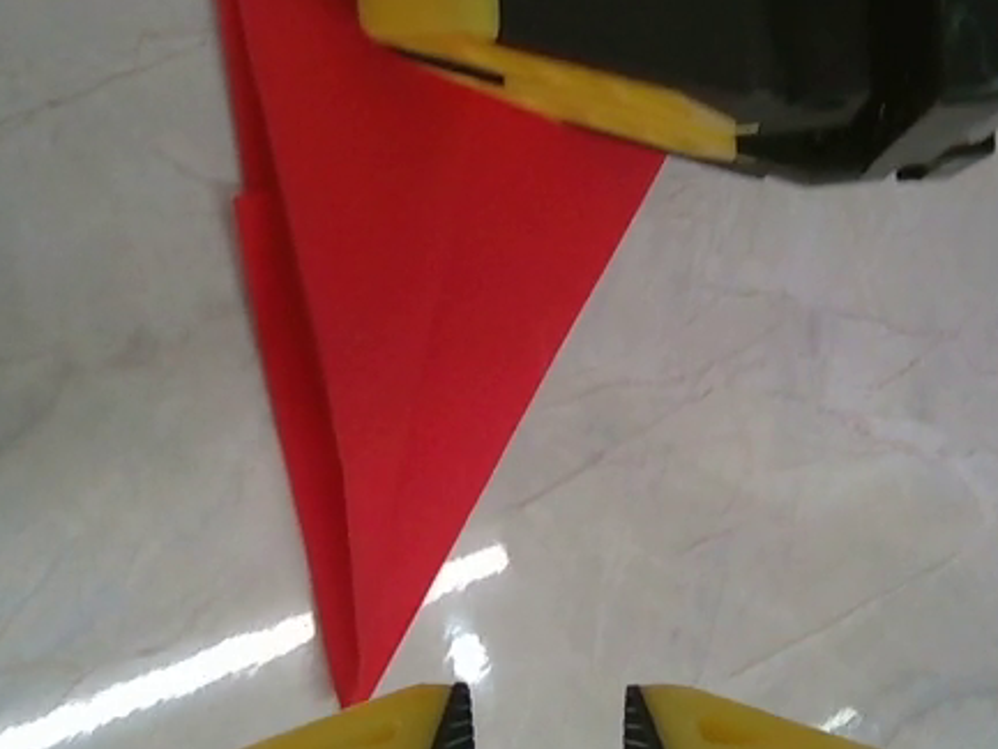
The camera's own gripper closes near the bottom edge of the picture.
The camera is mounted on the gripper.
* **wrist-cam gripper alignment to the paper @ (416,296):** 0.023 m left, 0.015 m up
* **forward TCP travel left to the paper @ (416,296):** 0.087 m
